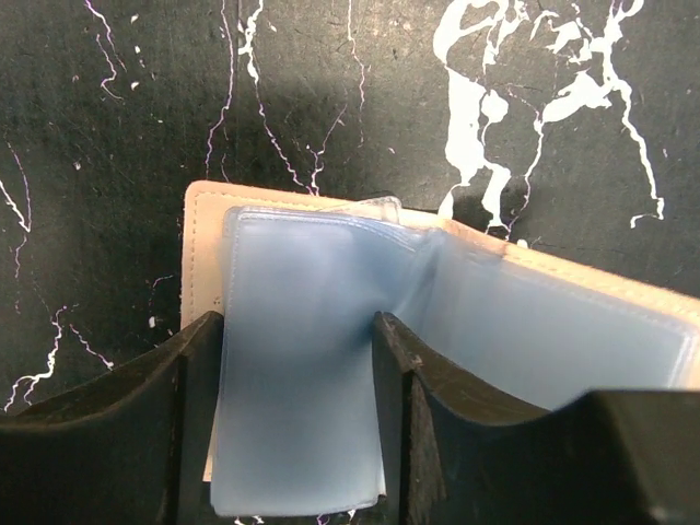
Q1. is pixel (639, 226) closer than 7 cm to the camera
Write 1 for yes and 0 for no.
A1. 0

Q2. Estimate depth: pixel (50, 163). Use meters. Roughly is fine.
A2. 0.13 m

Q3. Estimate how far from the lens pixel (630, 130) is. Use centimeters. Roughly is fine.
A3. 14 cm

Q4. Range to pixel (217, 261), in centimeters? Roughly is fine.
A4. 14 cm

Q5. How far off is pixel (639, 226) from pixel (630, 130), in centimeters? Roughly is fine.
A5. 3 cm

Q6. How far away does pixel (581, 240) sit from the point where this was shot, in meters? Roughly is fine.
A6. 0.15 m

